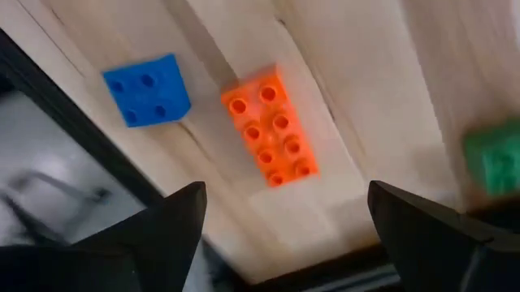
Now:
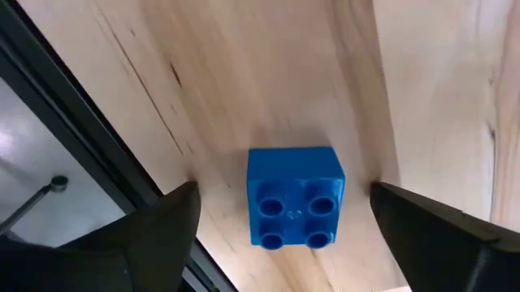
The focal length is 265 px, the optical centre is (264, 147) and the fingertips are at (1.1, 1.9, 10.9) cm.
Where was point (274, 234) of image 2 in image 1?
[127, 110]
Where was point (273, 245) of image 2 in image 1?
[132, 119]
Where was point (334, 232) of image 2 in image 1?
[172, 102]
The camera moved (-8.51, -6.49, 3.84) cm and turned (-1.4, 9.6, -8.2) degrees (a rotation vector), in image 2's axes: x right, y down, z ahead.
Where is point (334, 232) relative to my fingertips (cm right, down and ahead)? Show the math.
Same point in image 1: (172, 102)
Lens distortion: small
Corrected for the turn = (172, 102) rotated by (1.4, -9.6, 8.2) degrees = (127, 75)
Parallax in x = 127 − 334 = -207 px
Pixels from centre = 127 − 264 = -137 px
Depth = (focal length × move right − pixels from centre × move ahead) / parallax = (265 × (-8.51) − (-137) × 3.84) / (-207) = (-2255.15 − (-526.08)) / (-207) = -1729.07 / (-207) = 8.4 cm
Right of the camera = (x − centre x) × depth / focal length = (334 − 264) × 8.4 / 265 = 2.2 cm
Down from the camera = (y − centre y) × depth / focal length = (232 − 147) × 8.4 / 265 = 2.7 cm
Offset = (right, down, depth) − fingertips = (2.2, 2.7, 8.4) − (1.1, 1.9, 10.9) = (1.1, 0.8, -2.5) cm
Between the fingers? maybe
